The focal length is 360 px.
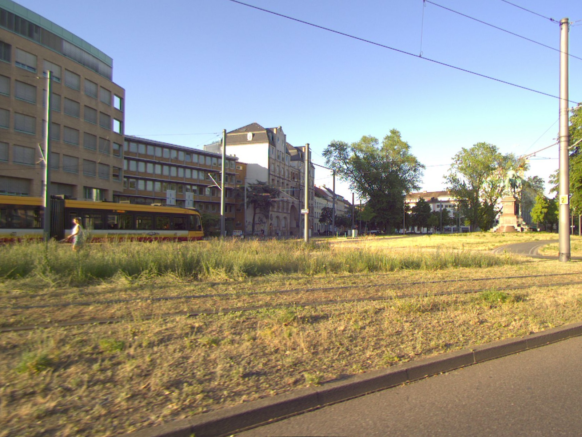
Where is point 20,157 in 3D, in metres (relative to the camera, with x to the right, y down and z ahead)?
(-30.82, -6.68, 42.73)

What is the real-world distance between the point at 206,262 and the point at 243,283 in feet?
5.13

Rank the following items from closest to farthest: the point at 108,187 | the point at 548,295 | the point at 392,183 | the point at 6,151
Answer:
1. the point at 548,295
2. the point at 6,151
3. the point at 108,187
4. the point at 392,183

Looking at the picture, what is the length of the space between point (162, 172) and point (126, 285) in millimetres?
63634

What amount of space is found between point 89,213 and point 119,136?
3235 cm

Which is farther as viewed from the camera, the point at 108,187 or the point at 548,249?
the point at 108,187

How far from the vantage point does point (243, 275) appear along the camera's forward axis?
9642 millimetres

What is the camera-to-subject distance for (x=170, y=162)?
6838cm

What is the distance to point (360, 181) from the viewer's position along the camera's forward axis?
2823 inches

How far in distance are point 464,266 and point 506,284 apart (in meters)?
3.86

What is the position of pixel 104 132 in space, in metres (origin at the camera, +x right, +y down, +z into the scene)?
(-26.98, -12.03, 53.66)

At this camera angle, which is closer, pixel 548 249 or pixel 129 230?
pixel 548 249

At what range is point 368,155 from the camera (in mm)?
73877

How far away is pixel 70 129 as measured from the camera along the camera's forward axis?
4826 centimetres

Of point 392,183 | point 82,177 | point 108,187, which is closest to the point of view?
point 82,177

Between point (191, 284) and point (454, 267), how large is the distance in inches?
352

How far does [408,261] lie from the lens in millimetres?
12712

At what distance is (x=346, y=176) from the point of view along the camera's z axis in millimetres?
71221

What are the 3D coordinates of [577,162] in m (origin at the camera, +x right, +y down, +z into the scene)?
(31.42, -5.90, 37.71)

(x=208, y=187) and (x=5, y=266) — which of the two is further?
(x=208, y=187)

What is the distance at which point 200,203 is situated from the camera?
242 ft

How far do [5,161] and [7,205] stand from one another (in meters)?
22.2

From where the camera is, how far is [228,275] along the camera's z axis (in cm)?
943
